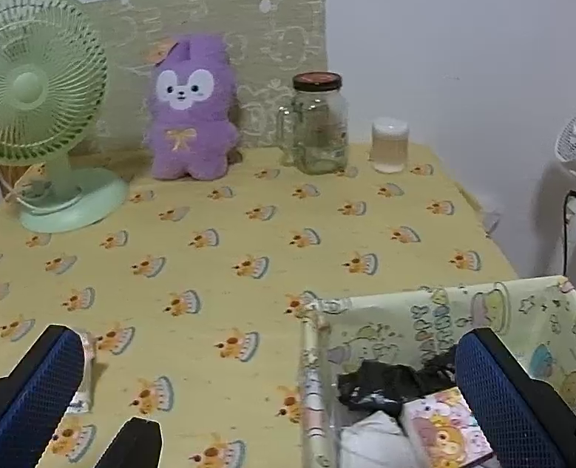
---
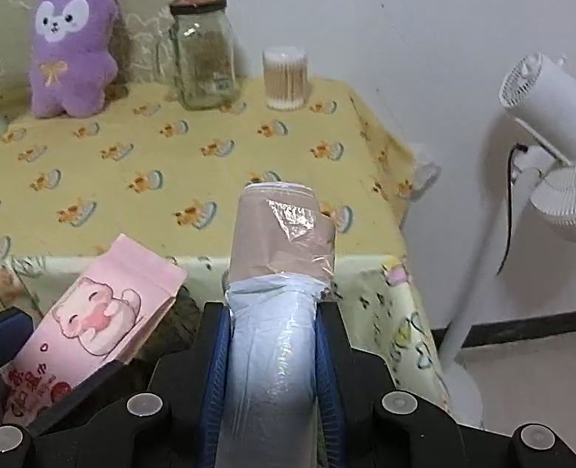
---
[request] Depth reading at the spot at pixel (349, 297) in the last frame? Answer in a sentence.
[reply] The spot at pixel (349, 297) in the last frame appears at a camera distance of 209 millimeters.
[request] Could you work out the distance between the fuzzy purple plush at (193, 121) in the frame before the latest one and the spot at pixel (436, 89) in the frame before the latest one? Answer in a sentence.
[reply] The fuzzy purple plush at (193, 121) in the frame before the latest one and the spot at pixel (436, 89) in the frame before the latest one sit about 407 millimeters from each other.
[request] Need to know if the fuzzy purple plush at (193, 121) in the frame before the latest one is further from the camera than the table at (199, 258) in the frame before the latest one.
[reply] Yes.
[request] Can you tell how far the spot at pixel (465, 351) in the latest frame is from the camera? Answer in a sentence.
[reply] Measured from the camera, the spot at pixel (465, 351) in the latest frame is 1115 millimeters away.
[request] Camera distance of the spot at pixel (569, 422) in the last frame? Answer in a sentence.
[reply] The depth of the spot at pixel (569, 422) in the last frame is 915 millimeters.
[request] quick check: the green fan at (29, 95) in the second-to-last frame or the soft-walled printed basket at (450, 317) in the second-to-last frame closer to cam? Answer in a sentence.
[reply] Of the green fan at (29, 95) in the second-to-last frame and the soft-walled printed basket at (450, 317) in the second-to-last frame, the lower depth value goes to the soft-walled printed basket.
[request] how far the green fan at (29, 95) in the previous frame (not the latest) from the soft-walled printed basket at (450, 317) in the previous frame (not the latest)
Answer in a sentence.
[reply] A string stretched from the green fan at (29, 95) in the previous frame (not the latest) to the soft-walled printed basket at (450, 317) in the previous frame (not the latest) would measure 462 millimeters.
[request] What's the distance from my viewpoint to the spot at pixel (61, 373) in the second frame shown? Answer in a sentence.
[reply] The photo places the spot at pixel (61, 373) in the second frame shown at a depth of 135 millimeters.
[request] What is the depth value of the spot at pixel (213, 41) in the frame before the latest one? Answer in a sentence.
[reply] The camera depth at the spot at pixel (213, 41) in the frame before the latest one is 642 millimeters.
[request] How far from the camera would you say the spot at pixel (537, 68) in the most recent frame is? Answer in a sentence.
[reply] The distance from the camera to the spot at pixel (537, 68) in the most recent frame is 492 millimeters.
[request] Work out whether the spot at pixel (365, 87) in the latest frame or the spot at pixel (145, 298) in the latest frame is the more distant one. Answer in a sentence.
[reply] Comparing the spot at pixel (365, 87) in the latest frame with the spot at pixel (145, 298) in the latest frame, the object at greater depth is the spot at pixel (365, 87) in the latest frame.
